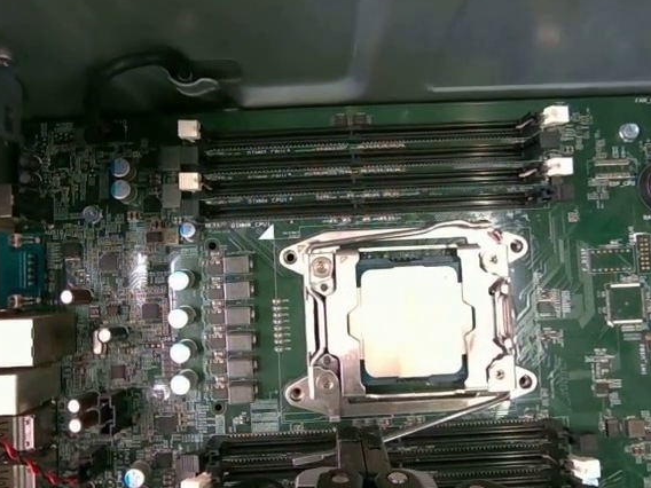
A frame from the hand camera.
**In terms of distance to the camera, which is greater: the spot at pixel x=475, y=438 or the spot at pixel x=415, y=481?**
spot at pixel x=475, y=438

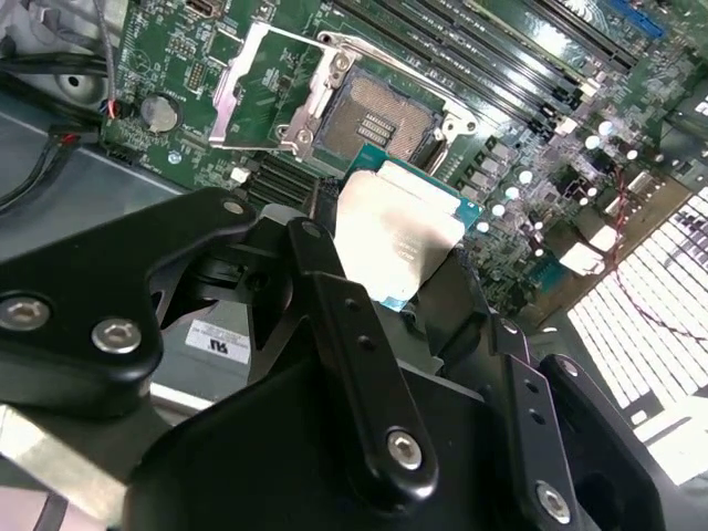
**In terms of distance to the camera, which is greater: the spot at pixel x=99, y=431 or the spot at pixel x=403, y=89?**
spot at pixel x=403, y=89

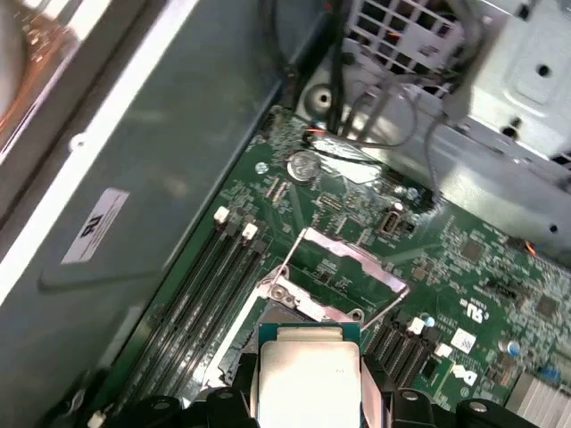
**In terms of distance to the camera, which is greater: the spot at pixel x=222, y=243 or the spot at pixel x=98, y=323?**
spot at pixel x=222, y=243

